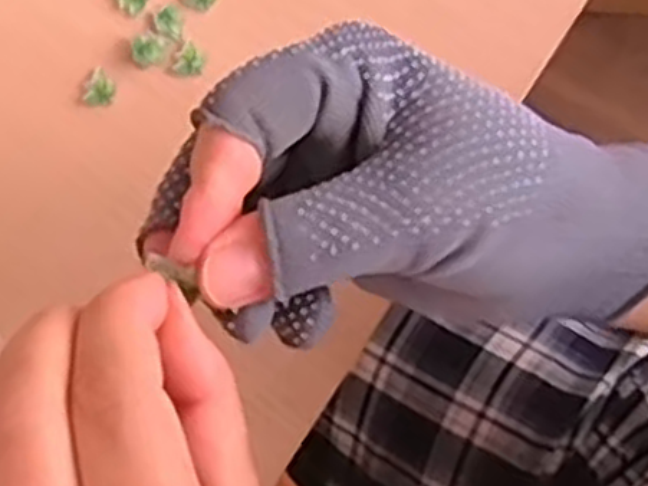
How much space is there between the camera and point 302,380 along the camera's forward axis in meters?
0.384

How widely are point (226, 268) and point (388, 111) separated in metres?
0.060

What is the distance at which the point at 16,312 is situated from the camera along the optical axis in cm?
37.6

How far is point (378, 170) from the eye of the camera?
0.247 metres

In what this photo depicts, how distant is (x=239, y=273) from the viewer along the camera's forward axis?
0.780 ft

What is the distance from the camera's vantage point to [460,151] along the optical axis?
0.248 meters

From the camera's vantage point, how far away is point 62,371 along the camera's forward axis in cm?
20.4

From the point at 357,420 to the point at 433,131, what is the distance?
35.9 cm

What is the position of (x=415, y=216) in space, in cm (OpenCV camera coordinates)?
(2.1, -0.7, 24.1)

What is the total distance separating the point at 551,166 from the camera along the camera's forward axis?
0.255 metres

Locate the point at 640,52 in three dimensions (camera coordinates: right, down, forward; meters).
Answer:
(0.380, -0.234, 1.222)

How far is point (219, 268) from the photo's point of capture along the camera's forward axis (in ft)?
0.777

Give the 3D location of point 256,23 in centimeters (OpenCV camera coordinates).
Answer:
(-3.0, -9.5, 41.6)

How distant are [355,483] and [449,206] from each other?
0.385m

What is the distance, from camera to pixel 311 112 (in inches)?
9.94
